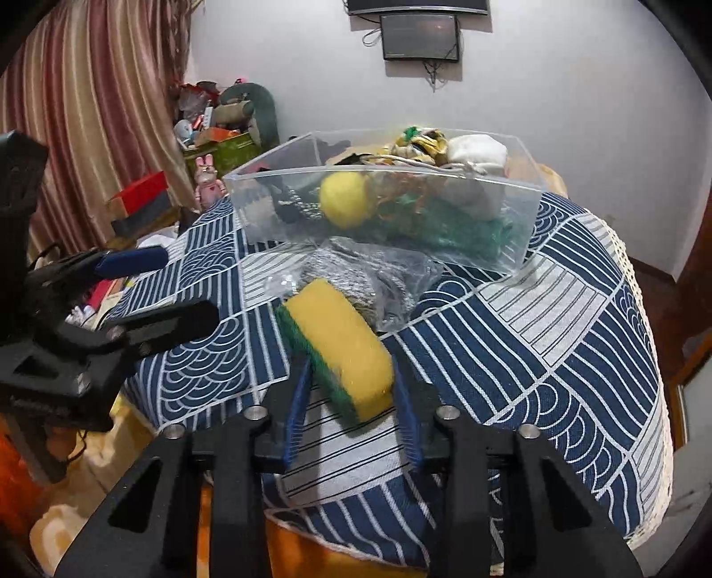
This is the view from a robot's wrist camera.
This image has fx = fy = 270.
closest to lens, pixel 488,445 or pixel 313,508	pixel 488,445
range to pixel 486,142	15.5 centimeters
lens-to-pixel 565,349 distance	11.9 centimeters
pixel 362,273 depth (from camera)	15.2 centimeters
